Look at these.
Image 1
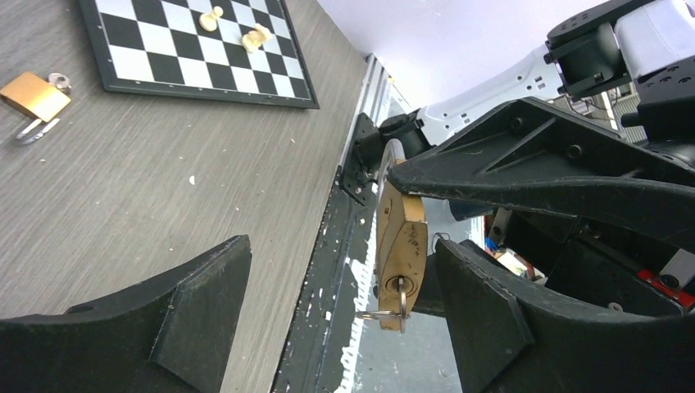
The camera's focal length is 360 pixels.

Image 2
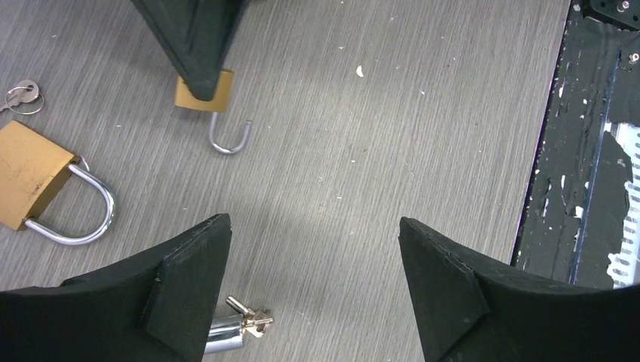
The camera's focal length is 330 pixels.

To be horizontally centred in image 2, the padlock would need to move right.
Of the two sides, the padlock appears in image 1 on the left.
